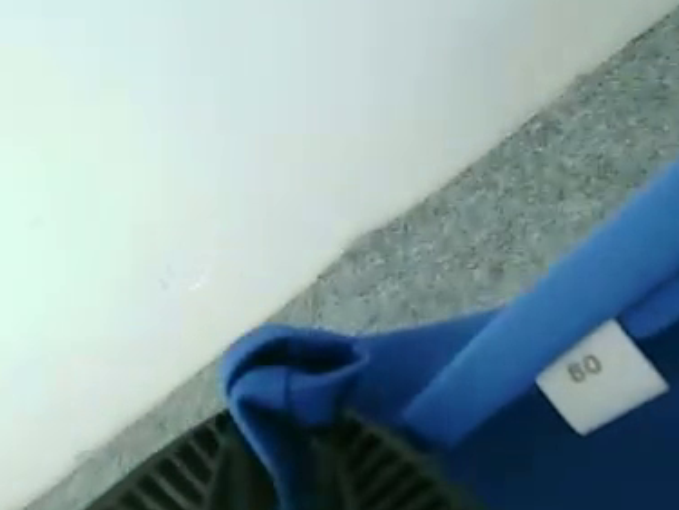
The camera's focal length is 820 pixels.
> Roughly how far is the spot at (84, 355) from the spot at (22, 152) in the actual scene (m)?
0.113 m
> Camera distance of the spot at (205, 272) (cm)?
36.0 cm
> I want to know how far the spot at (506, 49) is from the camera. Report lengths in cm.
31.5 cm
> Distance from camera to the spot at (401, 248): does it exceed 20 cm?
Yes
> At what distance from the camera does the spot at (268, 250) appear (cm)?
35.8 cm
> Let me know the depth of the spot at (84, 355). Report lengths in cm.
37.7 cm
